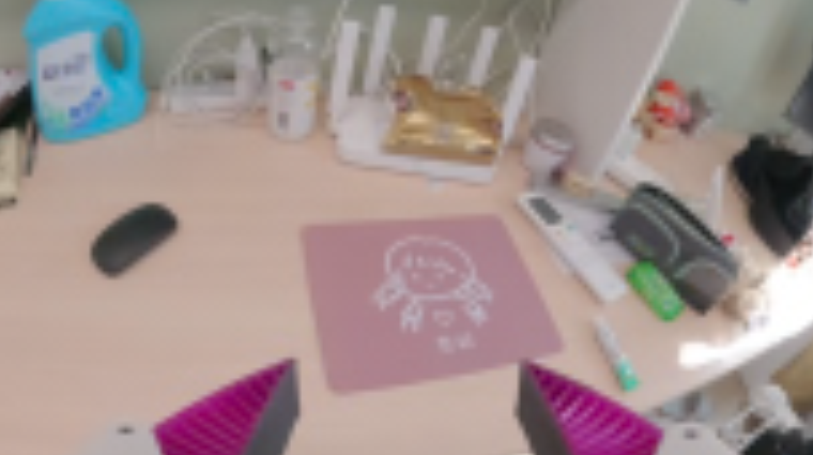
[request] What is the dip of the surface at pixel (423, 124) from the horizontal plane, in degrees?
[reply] 47
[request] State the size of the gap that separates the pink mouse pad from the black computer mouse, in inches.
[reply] 6.0
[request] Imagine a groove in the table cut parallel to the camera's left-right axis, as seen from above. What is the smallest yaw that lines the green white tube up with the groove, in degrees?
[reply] 71
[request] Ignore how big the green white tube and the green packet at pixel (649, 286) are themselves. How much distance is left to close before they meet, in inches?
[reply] 3.7
